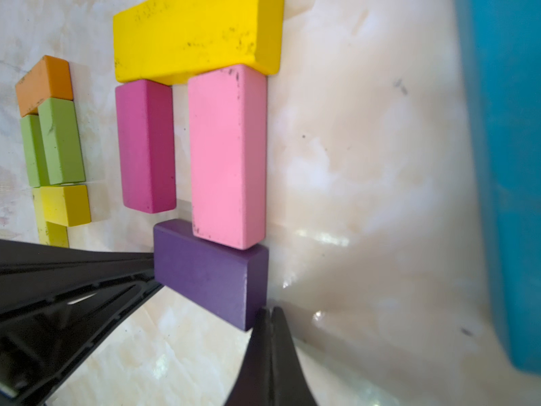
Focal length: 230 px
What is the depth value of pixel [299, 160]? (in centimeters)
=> 8.5 centimeters
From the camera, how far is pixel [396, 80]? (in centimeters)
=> 6.5 centimeters
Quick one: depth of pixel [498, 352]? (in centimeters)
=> 6.2 centimeters
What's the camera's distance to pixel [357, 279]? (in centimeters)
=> 8.0 centimeters
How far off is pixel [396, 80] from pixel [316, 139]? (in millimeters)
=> 28 millimeters
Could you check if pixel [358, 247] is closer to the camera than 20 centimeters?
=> Yes
